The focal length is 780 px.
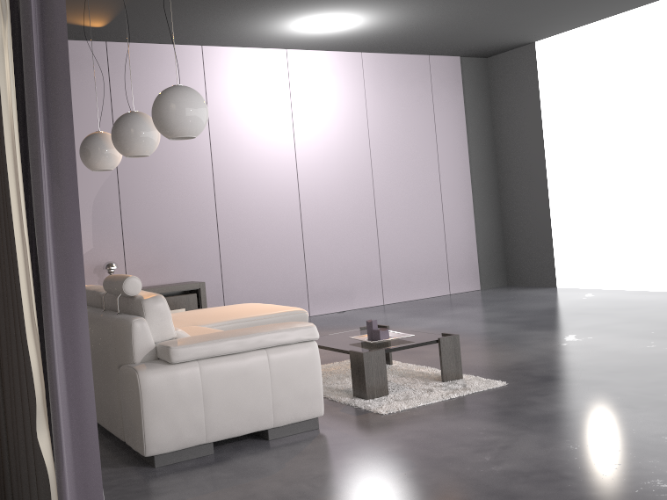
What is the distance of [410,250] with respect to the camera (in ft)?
30.9

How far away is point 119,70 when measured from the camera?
7669 millimetres

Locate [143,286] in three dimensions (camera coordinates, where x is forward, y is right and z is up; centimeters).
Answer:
(778, -189, -36)

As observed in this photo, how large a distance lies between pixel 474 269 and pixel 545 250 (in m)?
0.91

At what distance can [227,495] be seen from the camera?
10.2 feet

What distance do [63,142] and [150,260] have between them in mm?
6104

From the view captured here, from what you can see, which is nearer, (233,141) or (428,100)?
(233,141)

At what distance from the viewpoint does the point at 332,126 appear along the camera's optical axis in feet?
29.2

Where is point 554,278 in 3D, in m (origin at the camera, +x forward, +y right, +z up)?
(9.51, 2.69, -0.34)

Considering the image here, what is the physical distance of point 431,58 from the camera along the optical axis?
31.6 ft

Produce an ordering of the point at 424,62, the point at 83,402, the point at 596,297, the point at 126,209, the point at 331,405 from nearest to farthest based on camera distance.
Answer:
the point at 83,402 < the point at 331,405 < the point at 126,209 < the point at 596,297 < the point at 424,62

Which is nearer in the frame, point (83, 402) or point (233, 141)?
point (83, 402)

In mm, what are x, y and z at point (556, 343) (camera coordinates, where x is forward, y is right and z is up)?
(5762, 1644, -684)

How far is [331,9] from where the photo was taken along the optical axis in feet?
23.4

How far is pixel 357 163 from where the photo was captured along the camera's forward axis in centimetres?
906

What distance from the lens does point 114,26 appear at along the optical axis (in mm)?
7098

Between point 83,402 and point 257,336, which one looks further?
point 257,336

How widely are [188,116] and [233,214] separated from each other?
4180 mm

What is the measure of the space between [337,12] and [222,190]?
7.30ft

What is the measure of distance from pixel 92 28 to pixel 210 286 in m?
2.80

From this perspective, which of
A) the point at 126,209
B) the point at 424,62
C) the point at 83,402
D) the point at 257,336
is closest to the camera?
the point at 83,402

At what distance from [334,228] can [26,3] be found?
712cm

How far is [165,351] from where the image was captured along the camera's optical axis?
3.59 m
